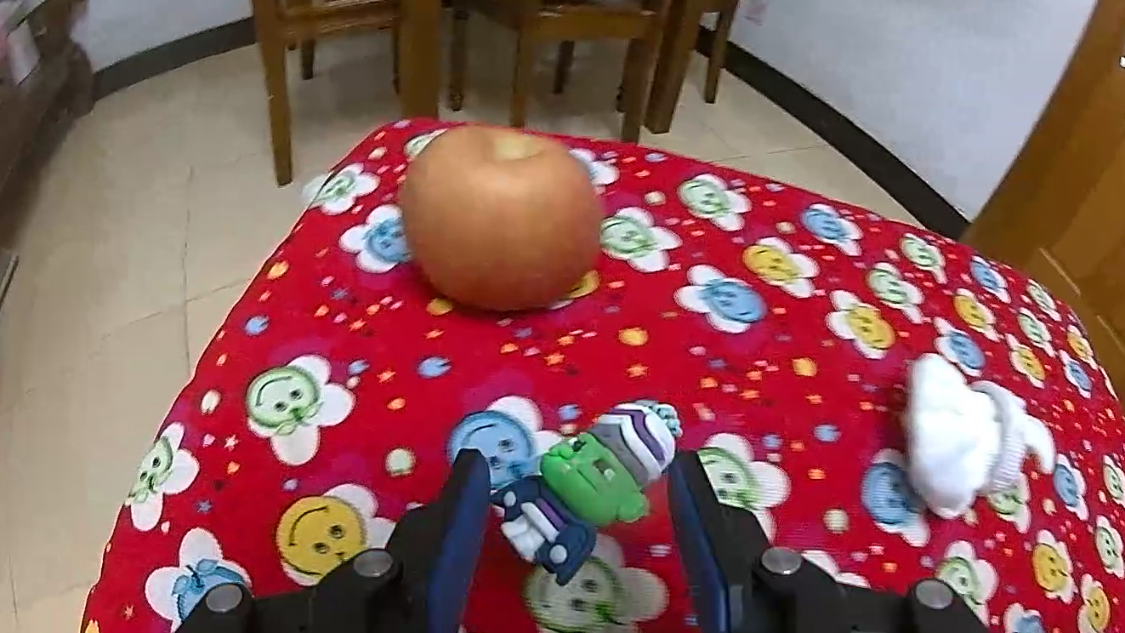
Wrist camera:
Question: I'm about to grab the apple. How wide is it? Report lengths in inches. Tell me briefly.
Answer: Looks like 2.8 inches.

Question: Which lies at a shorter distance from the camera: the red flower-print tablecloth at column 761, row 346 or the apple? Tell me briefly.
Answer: The apple, it seems.

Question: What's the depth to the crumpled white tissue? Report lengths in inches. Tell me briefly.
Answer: Close to 6.0 inches.

